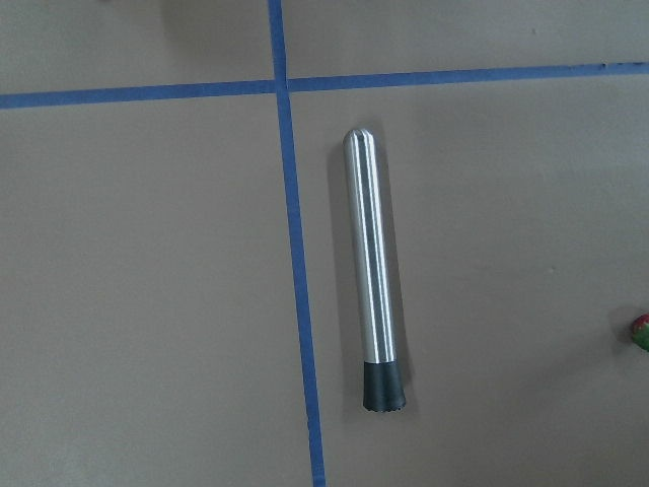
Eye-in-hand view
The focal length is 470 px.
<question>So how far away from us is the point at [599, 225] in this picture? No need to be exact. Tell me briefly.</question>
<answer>Looks like 0.39 m.</answer>
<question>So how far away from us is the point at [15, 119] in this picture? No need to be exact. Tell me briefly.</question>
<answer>Looks like 0.33 m.</answer>
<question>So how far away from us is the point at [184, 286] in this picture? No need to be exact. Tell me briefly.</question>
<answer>Looks like 0.35 m.</answer>
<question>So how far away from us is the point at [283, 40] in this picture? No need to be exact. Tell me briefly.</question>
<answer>Looks like 0.35 m.</answer>
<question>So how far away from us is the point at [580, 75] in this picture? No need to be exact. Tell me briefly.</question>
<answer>Looks like 0.38 m.</answer>
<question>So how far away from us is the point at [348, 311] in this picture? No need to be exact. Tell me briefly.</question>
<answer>Looks like 0.36 m.</answer>
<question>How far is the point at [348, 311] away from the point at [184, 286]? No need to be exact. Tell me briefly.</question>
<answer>0.12 m</answer>
